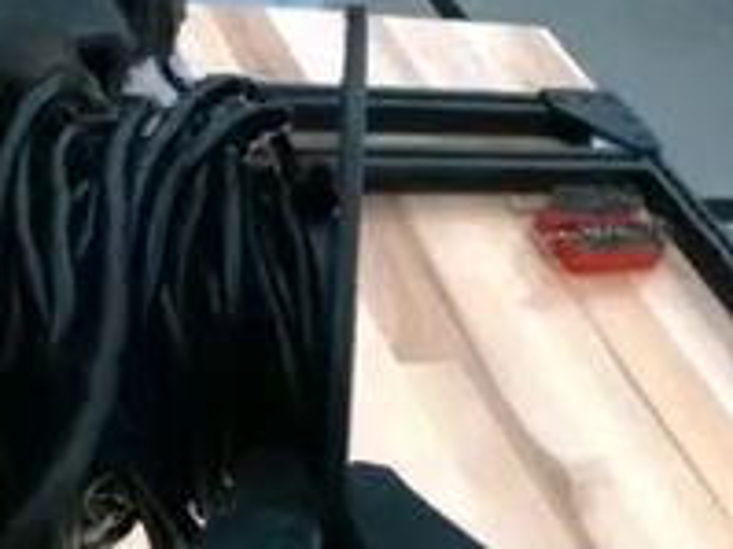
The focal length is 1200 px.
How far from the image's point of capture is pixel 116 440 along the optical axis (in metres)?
0.119

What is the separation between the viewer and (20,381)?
0.118m

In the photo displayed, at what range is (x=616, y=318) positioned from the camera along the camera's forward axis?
2.164ft

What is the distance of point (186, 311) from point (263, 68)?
0.612 m

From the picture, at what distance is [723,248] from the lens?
0.722 m

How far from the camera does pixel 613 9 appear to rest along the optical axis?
116.40 inches

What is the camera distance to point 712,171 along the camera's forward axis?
253.8cm

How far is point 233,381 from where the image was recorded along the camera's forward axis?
0.400ft

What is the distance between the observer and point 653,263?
70.9 cm

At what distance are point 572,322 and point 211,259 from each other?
53.6 centimetres

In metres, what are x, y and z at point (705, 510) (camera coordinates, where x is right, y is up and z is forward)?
(0.154, -0.110, 0.573)

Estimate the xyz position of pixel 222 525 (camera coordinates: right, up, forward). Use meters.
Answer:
(-0.011, -0.019, 0.088)

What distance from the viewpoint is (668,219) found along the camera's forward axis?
73.8cm

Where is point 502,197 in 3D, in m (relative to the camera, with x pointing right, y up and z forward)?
(0.076, 0.044, 0.710)

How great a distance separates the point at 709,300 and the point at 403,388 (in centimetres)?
22.8

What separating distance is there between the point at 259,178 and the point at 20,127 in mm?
26

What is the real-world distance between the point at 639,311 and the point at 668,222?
8.8cm

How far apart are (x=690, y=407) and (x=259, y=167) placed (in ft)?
1.746
